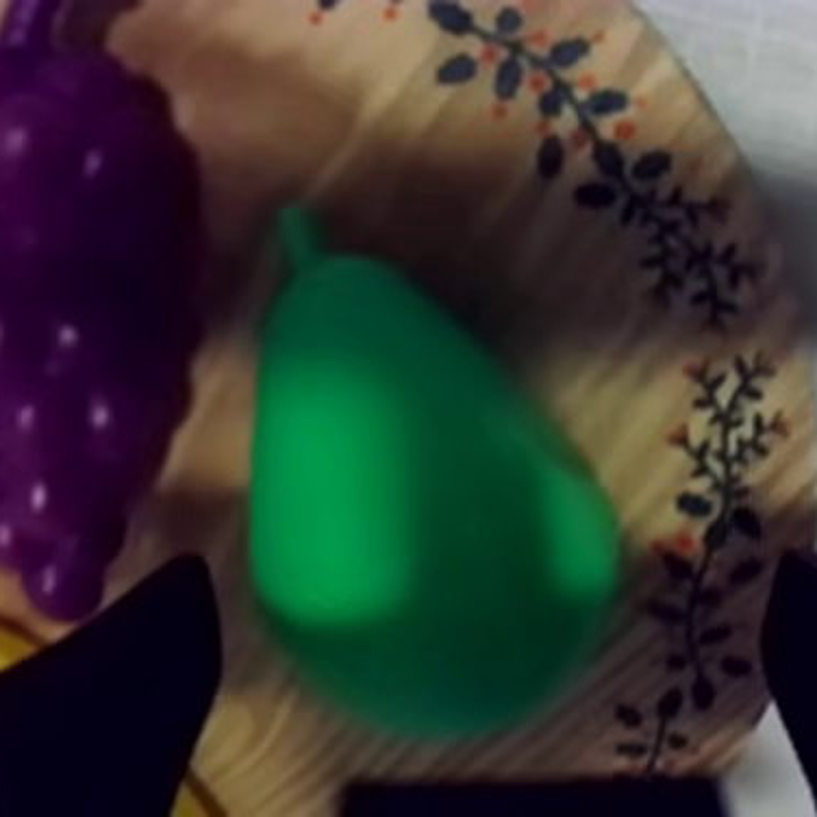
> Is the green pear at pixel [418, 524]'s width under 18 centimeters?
Yes
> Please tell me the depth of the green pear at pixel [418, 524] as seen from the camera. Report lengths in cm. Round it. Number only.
12
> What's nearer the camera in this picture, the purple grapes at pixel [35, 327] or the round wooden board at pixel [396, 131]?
purple grapes
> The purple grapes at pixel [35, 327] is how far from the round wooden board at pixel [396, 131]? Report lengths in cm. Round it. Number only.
8
